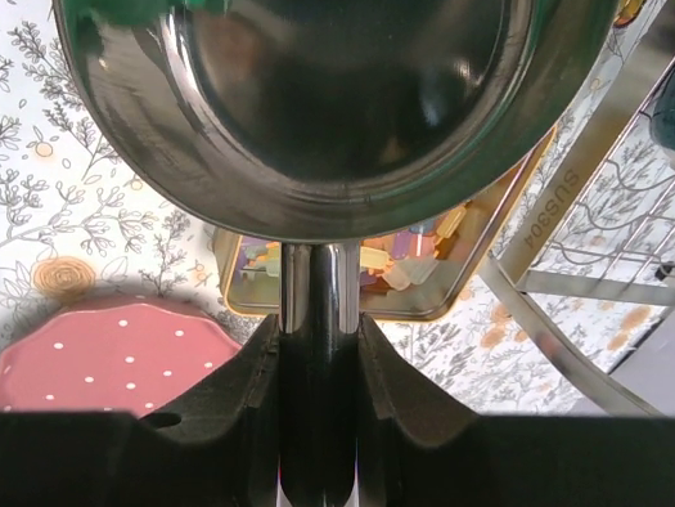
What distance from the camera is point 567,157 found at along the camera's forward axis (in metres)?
0.363

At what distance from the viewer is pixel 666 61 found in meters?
0.301

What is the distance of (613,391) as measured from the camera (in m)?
0.335

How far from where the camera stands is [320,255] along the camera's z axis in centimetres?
11.1

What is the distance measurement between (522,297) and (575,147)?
11.8 centimetres

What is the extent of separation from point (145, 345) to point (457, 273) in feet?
0.815

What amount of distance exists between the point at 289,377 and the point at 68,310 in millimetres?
302

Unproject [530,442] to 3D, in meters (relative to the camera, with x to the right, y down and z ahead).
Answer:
(0.012, 0.012, 0.033)

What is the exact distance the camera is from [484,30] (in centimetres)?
12.1

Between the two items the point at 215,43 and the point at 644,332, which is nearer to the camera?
the point at 215,43

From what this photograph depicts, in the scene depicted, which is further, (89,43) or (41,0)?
(41,0)

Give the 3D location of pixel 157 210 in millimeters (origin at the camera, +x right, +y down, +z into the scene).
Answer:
(-119, -28, 332)

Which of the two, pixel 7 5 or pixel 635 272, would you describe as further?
pixel 635 272

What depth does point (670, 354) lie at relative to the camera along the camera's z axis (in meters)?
0.654

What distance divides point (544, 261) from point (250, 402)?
1.484 ft

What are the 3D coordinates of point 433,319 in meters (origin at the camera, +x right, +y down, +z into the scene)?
(0.076, 0.052, 0.400)

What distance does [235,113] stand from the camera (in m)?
0.122

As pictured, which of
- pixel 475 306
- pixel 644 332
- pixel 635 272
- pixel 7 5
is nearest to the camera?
pixel 7 5

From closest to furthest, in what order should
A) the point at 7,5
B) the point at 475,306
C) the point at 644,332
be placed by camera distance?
the point at 7,5 < the point at 475,306 < the point at 644,332

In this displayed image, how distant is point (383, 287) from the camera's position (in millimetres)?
413

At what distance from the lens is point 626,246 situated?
511 mm

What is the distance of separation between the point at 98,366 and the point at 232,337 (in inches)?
4.11
